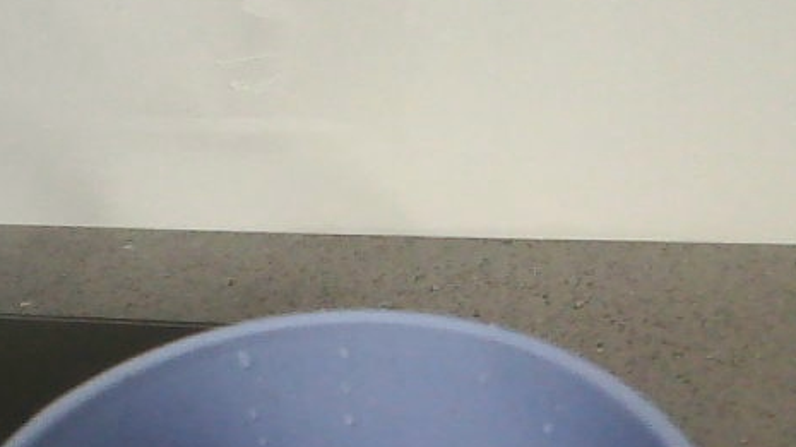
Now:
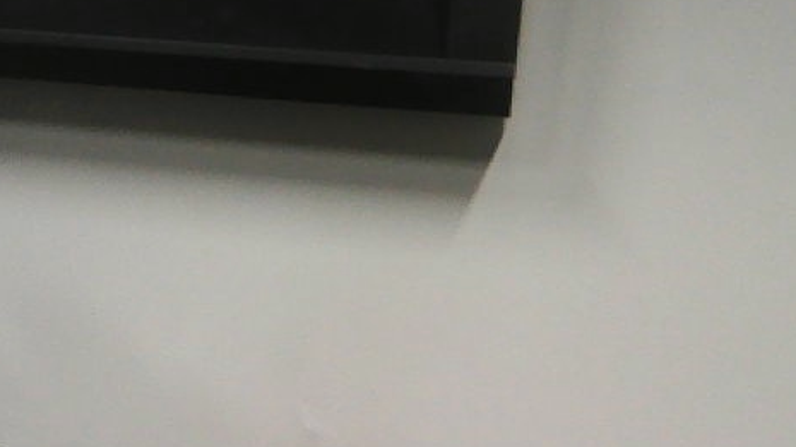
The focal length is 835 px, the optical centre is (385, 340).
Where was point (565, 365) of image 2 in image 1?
out of view
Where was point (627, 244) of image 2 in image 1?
out of view
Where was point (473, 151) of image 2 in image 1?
out of view
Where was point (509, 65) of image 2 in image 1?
out of view
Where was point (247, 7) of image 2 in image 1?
out of view
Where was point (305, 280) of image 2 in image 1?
out of view
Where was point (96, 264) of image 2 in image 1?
out of view
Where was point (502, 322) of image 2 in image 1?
out of view
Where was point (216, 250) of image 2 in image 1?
out of view
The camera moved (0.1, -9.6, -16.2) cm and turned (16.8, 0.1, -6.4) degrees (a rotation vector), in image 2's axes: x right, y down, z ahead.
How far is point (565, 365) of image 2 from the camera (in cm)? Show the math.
Same point in image 1: out of view, so can't triangulate
Depth ≈ 54.0 cm
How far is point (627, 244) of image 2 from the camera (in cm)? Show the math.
Same point in image 1: out of view, so can't triangulate
Depth ≈ 51.8 cm
